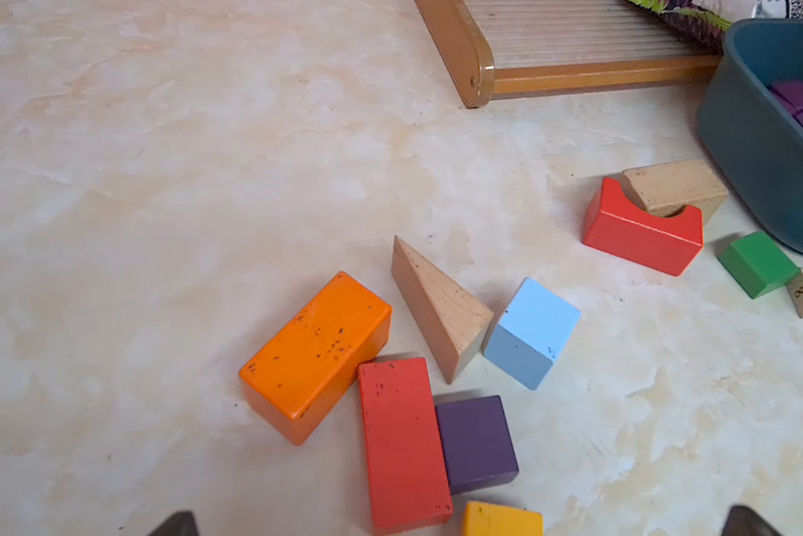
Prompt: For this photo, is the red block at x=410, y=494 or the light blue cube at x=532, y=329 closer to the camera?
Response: The red block

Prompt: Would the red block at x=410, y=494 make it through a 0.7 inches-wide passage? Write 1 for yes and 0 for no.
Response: 0

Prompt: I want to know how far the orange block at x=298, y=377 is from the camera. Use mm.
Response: 195 millimetres

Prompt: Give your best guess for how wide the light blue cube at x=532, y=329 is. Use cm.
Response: 2.9 centimetres

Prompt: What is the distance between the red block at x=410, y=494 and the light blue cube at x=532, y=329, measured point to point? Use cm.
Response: 7.9 centimetres

